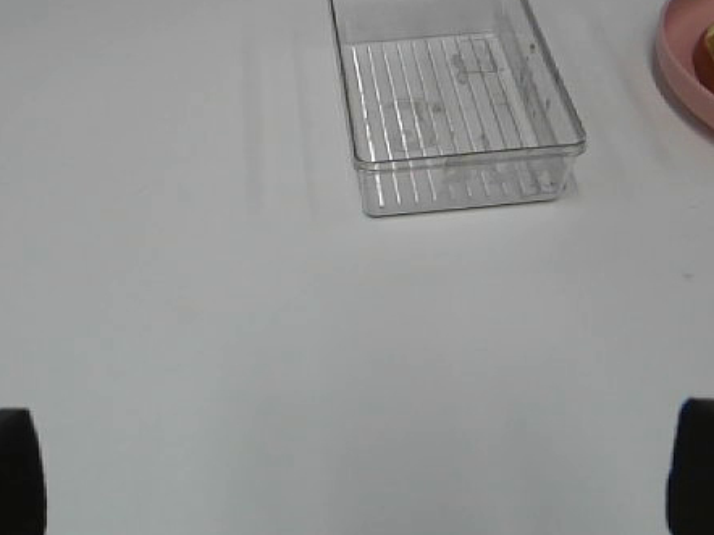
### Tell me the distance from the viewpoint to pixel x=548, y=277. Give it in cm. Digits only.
44.9

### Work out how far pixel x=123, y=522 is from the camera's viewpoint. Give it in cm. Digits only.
36.2

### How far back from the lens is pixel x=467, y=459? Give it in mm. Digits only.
379

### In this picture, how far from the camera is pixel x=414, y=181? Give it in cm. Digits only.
46.2

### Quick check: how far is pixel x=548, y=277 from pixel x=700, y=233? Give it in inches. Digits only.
3.8

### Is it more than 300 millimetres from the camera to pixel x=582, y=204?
yes

